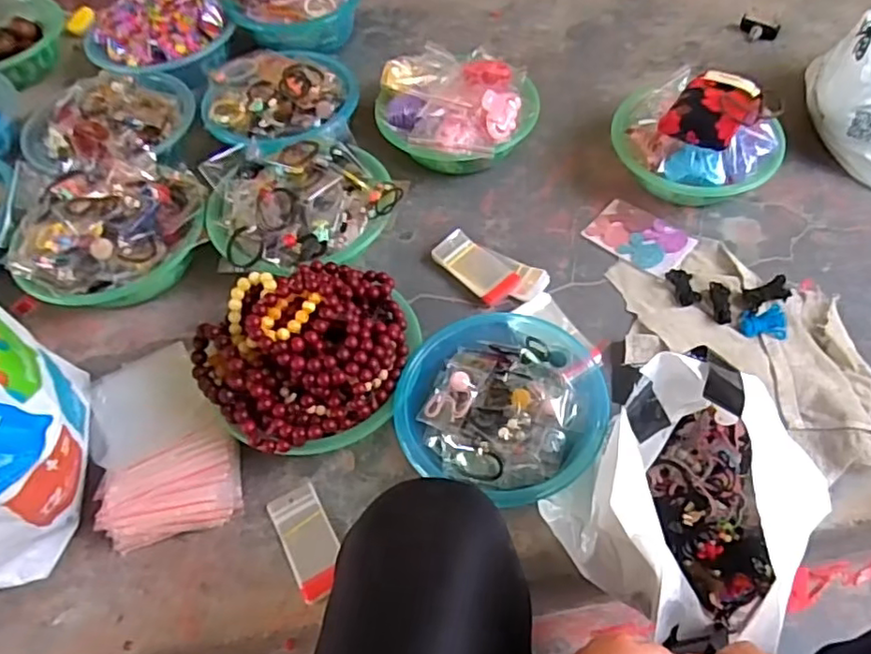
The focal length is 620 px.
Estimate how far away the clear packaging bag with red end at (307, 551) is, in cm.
66.3
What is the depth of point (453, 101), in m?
0.887
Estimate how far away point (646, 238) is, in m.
0.867
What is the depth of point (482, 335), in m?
0.666
